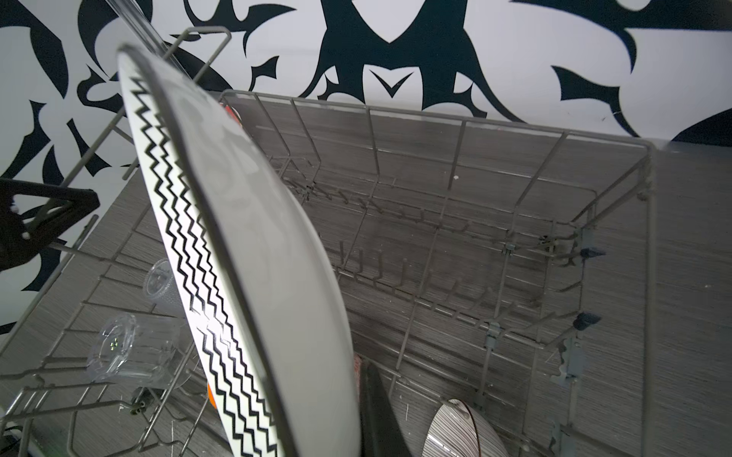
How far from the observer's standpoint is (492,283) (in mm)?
344

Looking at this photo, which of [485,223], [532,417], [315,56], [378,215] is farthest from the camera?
[315,56]

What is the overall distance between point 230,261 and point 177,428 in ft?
1.475

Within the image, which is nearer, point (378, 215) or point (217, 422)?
point (217, 422)

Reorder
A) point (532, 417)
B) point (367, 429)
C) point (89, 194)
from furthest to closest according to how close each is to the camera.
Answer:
point (532, 417), point (89, 194), point (367, 429)

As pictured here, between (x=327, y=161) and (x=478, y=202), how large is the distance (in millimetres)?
280

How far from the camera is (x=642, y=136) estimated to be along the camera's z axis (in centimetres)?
39.8

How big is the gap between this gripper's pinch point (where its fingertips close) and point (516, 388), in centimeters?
29.9

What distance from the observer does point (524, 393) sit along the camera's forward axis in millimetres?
291

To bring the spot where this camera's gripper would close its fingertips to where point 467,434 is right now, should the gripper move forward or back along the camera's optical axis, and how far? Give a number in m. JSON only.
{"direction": "forward", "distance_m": 0.151}

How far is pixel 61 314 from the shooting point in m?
0.504

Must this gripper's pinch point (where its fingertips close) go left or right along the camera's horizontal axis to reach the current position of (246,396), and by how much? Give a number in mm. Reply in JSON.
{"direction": "left", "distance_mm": 25}

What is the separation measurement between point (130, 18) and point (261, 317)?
85.2 centimetres

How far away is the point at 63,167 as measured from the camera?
557 millimetres

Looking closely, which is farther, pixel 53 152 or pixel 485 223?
pixel 53 152

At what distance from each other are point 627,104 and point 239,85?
0.769 metres

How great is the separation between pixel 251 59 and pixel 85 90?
36.3 cm

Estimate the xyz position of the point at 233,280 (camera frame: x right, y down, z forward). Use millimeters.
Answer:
(-29, 11, 62)

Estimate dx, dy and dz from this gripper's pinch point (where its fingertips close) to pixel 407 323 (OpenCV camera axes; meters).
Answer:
(0.074, 0.067, 0.254)

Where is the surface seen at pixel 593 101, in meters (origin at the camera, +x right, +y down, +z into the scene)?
(0.364, -0.182, 0.386)

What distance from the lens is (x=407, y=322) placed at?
0.349 m

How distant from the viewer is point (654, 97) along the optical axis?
1.168 ft

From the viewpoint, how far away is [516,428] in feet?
0.221

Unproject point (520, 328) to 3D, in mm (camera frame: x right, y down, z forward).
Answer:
(208, 113, 316)

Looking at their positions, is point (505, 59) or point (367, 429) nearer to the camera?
point (367, 429)

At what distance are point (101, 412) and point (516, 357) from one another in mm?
612

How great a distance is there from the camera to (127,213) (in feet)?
1.910
